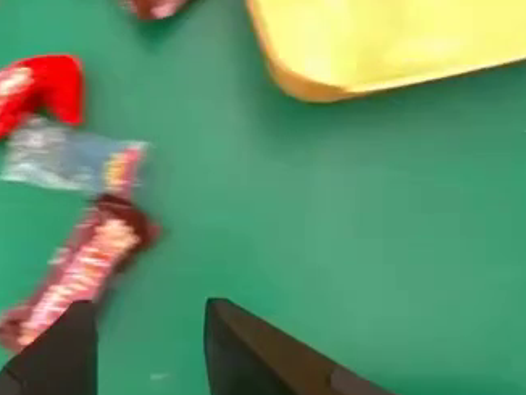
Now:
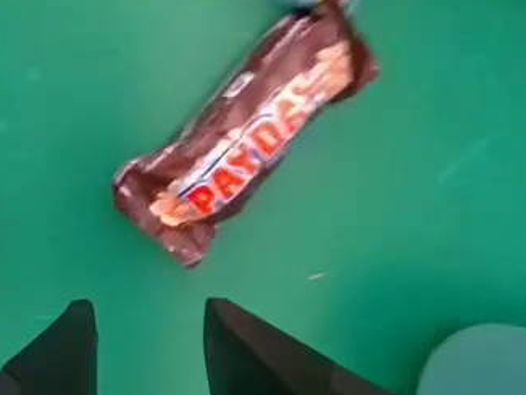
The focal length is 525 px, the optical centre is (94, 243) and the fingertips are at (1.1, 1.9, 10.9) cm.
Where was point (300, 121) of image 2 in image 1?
[102, 273]
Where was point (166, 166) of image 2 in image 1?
[20, 313]
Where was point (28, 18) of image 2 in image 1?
out of view
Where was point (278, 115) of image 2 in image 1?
[79, 272]
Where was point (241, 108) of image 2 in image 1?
[62, 270]
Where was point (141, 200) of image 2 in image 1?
[11, 336]
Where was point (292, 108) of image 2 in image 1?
[90, 266]
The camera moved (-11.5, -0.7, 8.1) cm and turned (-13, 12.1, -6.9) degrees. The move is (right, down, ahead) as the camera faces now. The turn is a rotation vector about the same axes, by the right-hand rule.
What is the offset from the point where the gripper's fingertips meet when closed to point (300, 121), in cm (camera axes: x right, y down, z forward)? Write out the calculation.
In image 1: (102, 273)
Lens distortion: small
Corrected for the turn = (102, 273) rotated by (13, -12.1, 6.9) degrees = (-7, 146)
Parallax in x = -7 - 300 = -307 px
Pixels from centre = -7 - 94 = -101 px
Depth = (focal length * move right - pixels from centre * move ahead) / parallax = (525 * (-11.5) - (-101) * 8.1) / (-307) = (-6037.5 - (-818.1)) / (-307) = -5219.4 / (-307) = 17.0 cm
Right of the camera = (x - centre x) * depth / focal length = (300 - 94) * 17.0 / 525 = 6.7 cm
Down from the camera = (y - centre y) * depth / focal length = (121 - 243) * 17.0 / 525 = -4.0 cm
From the fingertips = (right, down, depth) - fingertips = (6.7, -4.0, 17.0) - (1.1, 1.9, 10.9) = (5.6, -5.9, 6.1) cm
Is that point where the fingertips would close? no
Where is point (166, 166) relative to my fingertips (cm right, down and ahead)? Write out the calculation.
In image 1: (20, 313)
Lens distortion: small
Corrected for the turn = (20, 313) rotated by (13, -12.1, 6.9) degrees = (-99, 177)
Parallax in x = -99 - 166 = -265 px
Pixels from centre = -99 - 94 = -193 px
Depth = (focal length * move right - pixels from centre * move ahead) / parallax = (525 * (-11.5) - (-193) * 8.1) / (-265) = (-6037.5 - (-1563.3)) / (-265) = -4474.2 / (-265) = 16.9 cm
Right of the camera = (x - centre x) * depth / focal length = (166 - 94) * 16.9 / 525 = 2.3 cm
Down from the camera = (y - centre y) * depth / focal length = (166 - 243) * 16.9 / 525 = -2.5 cm
From the fingertips = (right, down, depth) - fingertips = (2.3, -2.5, 16.9) - (1.1, 1.9, 10.9) = (1.2, -4.4, 6.0) cm
Is that point where the fingertips would close? no
